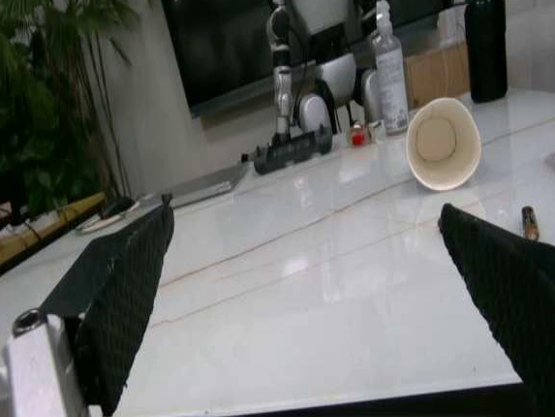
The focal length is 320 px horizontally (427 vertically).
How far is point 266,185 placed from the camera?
711mm

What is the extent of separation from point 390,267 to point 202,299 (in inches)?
8.68

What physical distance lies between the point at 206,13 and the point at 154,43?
1.869 feet

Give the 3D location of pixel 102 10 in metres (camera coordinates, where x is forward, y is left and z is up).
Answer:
(2.366, 1.346, 1.138)

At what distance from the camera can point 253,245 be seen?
18.53 inches

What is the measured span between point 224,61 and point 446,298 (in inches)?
95.65

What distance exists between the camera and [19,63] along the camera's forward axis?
6.730 feet

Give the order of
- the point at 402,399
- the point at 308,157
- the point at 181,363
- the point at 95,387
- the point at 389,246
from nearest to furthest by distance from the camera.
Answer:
the point at 95,387
the point at 402,399
the point at 181,363
the point at 389,246
the point at 308,157

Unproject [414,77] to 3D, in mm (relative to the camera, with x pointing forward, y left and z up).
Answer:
(2083, -902, 652)

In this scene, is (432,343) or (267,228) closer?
(432,343)

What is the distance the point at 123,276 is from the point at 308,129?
99.2cm

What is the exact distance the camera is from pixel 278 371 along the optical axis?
0.833ft

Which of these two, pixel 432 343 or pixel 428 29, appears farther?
pixel 428 29

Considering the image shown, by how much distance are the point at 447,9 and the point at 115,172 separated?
2890 millimetres

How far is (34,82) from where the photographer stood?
7.043ft

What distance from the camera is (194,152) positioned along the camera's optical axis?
2.817 m

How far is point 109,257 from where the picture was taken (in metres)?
0.084

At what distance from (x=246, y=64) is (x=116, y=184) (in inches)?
57.77

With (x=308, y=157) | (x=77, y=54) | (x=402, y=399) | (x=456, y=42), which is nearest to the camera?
(x=402, y=399)

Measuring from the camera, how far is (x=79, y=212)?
1660 millimetres

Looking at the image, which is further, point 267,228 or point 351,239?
point 267,228

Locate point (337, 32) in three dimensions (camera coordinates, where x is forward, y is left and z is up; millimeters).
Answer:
(1036, -197, 435)

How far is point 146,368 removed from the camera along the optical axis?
0.308 metres
